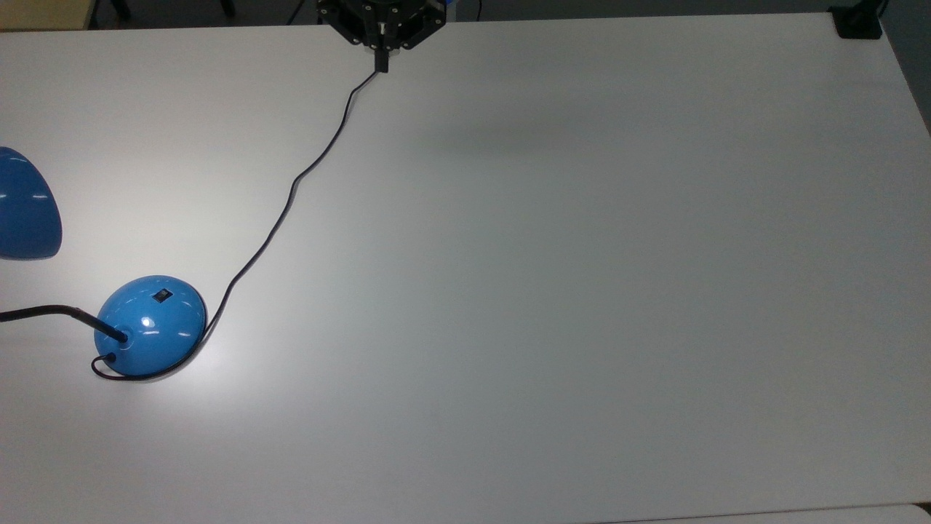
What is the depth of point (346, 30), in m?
0.643
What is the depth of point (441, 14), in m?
0.631
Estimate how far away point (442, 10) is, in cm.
63.4
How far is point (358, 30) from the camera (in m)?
0.656
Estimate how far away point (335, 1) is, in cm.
61.7
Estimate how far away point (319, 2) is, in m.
0.616
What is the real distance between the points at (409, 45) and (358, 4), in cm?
7.2
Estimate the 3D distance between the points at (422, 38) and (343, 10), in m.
0.081
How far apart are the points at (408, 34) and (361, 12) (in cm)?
6.6
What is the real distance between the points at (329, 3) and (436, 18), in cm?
10.2
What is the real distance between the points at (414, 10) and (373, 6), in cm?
3.9
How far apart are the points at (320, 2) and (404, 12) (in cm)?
8.0
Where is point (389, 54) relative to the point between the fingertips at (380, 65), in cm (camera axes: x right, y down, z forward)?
1.3, -0.3, -2.6
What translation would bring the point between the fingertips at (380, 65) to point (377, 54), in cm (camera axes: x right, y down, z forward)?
0.1, -0.1, -3.3
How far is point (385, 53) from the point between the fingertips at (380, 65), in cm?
3.5
